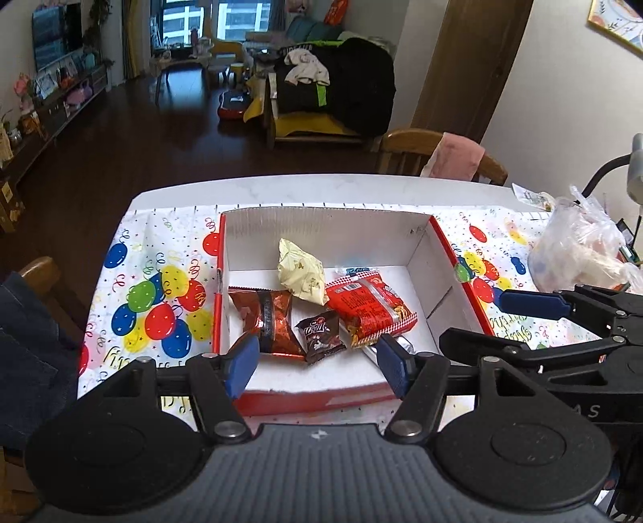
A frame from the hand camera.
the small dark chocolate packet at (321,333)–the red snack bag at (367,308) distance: 6.1 centimetres
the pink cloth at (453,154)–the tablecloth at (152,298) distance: 89.6 centimetres
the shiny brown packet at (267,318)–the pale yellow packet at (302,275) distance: 6.8 centimetres
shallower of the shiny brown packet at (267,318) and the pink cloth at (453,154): The shiny brown packet
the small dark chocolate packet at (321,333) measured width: 4.3 centimetres
